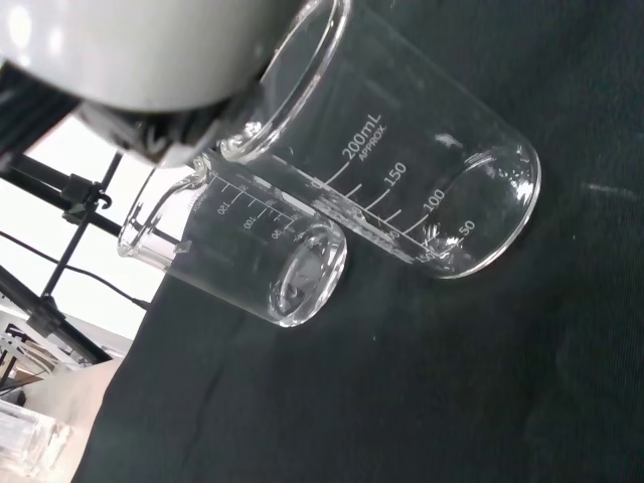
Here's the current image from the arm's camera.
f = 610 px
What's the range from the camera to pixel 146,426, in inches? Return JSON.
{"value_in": 17}
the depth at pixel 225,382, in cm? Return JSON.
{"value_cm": 36}
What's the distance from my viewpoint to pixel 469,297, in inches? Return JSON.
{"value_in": 9}
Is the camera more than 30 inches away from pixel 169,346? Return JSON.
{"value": false}
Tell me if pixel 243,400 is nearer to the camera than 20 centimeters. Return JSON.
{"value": false}
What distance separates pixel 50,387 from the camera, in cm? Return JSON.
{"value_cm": 83}
